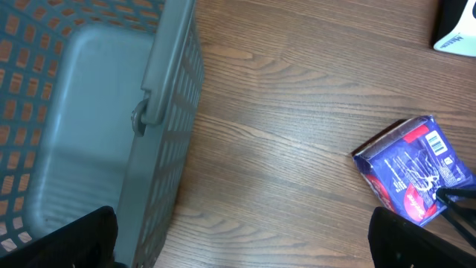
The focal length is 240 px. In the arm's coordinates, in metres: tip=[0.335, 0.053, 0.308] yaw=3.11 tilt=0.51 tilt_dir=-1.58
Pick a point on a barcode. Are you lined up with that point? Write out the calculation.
Barcode: at (435, 141)
Spot straight below the gripper: (240, 164)
Error right in the picture ≈ 0.272 m
Error up in the picture ≈ 0.038 m
Picture right, in the arm's axes = (cos(yaw), sin(yaw)) = (cos(3.11), sin(3.11)) = (-1.000, 0.032)
Picture up, in the arm's axes = (-sin(yaw), cos(yaw)) = (-0.032, -1.000)
Move = error right × picture right + error up × picture up = 0.272 × (-1.000, 0.032) + 0.038 × (-0.032, -1.000) = (-0.273, -0.029) m
Target = tip + move = (0.335, 0.053) + (-0.273, -0.029) = (0.062, 0.024) m
Distance to move = √((-0.273)² + (-0.029)²) = 0.275 m
Lined up (within 0.02 m)? 0.275 ≥ 0.02, so no
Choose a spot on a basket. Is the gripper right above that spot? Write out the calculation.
Basket: at (86, 160)
Spot straight below the gripper: (240, 164)
Error right in the picture ≈ -0.264 m
Error up in the picture ≈ 0.004 m
Picture right, in the arm's axes = (cos(yaw), sin(yaw)) = (cos(3.11), sin(3.11)) = (-1.000, 0.032)
Picture up, in the arm's axes = (-sin(yaw), cos(yaw)) = (-0.032, -1.000)
Move = error right × picture right + error up × picture up = -0.264 × (-1.000, 0.032) + 0.004 × (-0.032, -1.000) = (0.264, -0.012) m
Target = tip + move = (0.335, 0.053) + (0.264, -0.012) = (0.599, 0.041) m
Distance to move = √(0.264² + (-0.012)²) = 0.264 m
Lined up (within 0.02 m)? 0.264 ≥ 0.02, so no
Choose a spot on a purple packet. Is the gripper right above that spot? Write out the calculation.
Purple packet: at (409, 164)
Spot straight below the gripper: (240, 164)
Error right in the picture ≈ 0.236 m
Error up in the picture ≈ 0.006 m
Picture right, in the arm's axes = (cos(yaw), sin(yaw)) = (cos(3.11), sin(3.11)) = (-1.000, 0.032)
Picture up, in the arm's axes = (-sin(yaw), cos(yaw)) = (-0.032, -1.000)
Move = error right × picture right + error up × picture up = 0.236 × (-1.000, 0.032) + 0.006 × (-0.032, -1.000) = (-0.236, 0.002) m
Target = tip + move = (0.335, 0.053) + (-0.236, 0.002) = (0.099, 0.055) m
Distance to move = √((-0.236)² + 0.002²) = 0.236 m
Lined up (within 0.02 m)? 0.236 ≥ 0.02, so no
